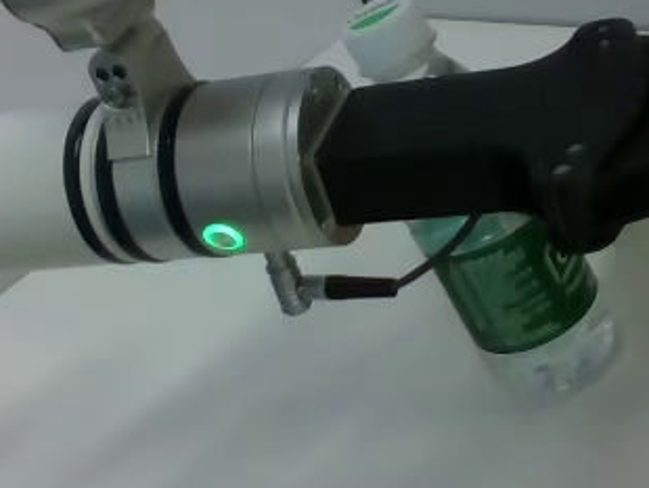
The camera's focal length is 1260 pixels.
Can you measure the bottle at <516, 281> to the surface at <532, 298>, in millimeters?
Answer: 11 millimeters.
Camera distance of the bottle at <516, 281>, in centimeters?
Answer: 50.0 centimeters.
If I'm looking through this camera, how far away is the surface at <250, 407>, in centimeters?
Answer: 64.5 centimeters.
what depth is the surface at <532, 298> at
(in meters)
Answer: 0.504 meters.
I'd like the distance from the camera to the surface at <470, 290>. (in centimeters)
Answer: 50.7 centimeters.
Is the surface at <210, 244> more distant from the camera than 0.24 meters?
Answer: Yes.
